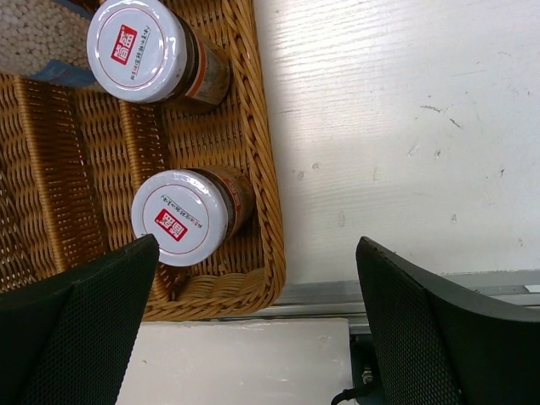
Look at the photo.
> At what distance from the camera does the spot at <32, 87> appear (mm)? Just the number.
271
> Which sits further from the lens, the spot at <156, 118> or the spot at <128, 264>?
spot at <156, 118>
> How far off is the spot at <500, 174> from the spot at <56, 172> (mm)? Just the number.
369
> Less than 100 mm between the lens and the spot at <56, 172>?
no
